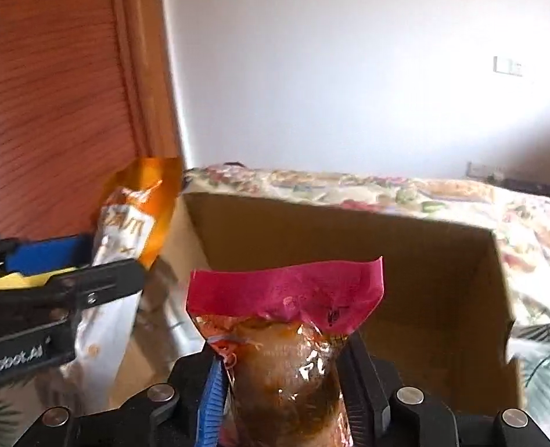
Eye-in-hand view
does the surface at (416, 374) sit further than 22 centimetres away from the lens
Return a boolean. true
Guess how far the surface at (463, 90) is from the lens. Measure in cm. Looks like 158.5 centimetres.
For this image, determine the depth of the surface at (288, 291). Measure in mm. Approximately 116 millimetres.
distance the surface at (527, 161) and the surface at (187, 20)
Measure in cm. Roughly 214.2 centimetres in a straight line.
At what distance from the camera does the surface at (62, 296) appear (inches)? About 4.6 inches.
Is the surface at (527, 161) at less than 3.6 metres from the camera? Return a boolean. true
